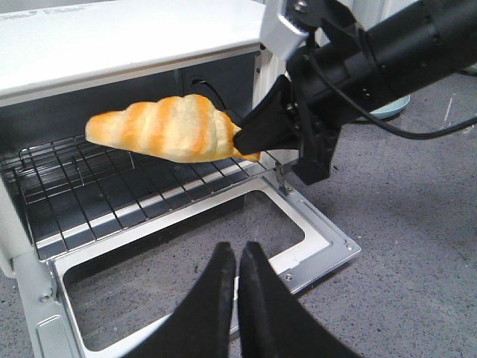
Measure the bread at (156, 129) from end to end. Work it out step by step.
Real span ≈ 12.5 cm
Opposite edges: (86, 131), (238, 127)
Span in the image = √((238 − 86)² + (131 − 127)²) = 152 px
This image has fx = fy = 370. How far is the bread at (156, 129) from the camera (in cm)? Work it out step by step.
Distance = focal length × real span ÷ span in the image = 370 × 12.5 ÷ 152 = 30.4 cm
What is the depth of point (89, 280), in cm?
36.6
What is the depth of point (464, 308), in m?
0.343
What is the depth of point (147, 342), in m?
0.063
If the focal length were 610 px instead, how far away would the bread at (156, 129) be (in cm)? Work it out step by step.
Distance = focal length × real span ÷ span in the image = 610 × 12.5 ÷ 152 = 50.2 cm
